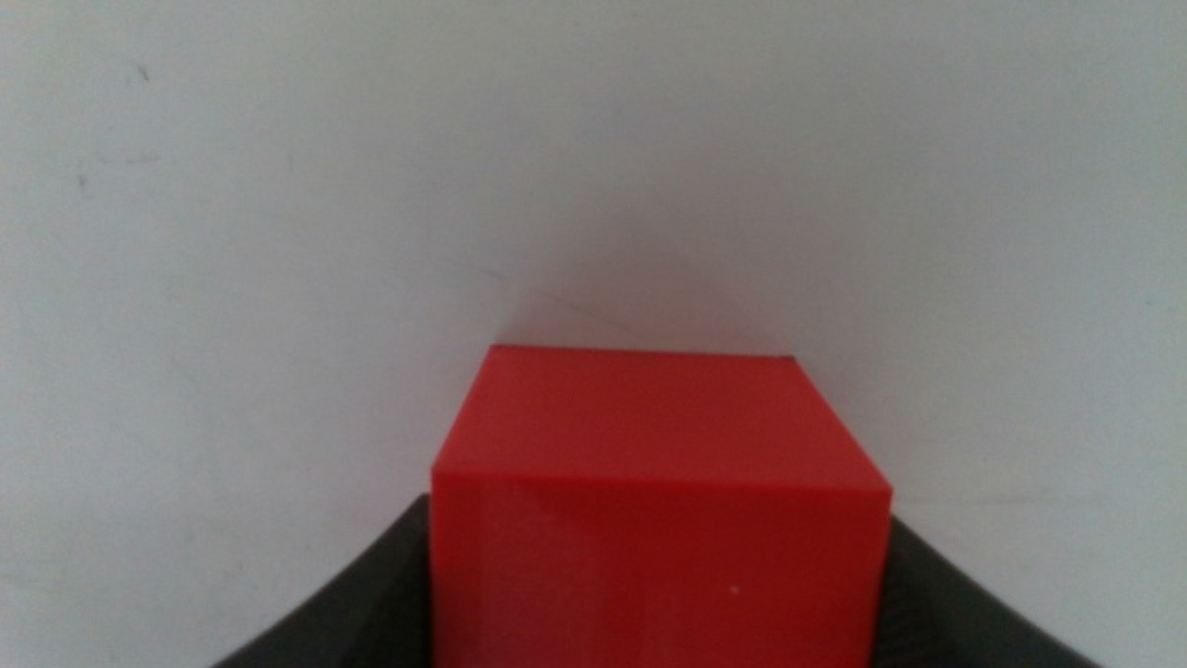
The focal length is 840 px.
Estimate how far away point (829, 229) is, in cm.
13.4
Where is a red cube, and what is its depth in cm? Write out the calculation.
Position in the image: (659, 501)
Opposite edges: (431, 506), (889, 506)
Size in the image = 889 - 431 = 458 px
Actual size: about 5.0 cm
Depth = focal length * actual size / size in the image = 840 * 5.0 / 458 = 9.2 cm
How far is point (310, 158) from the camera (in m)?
0.130
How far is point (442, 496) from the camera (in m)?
0.090
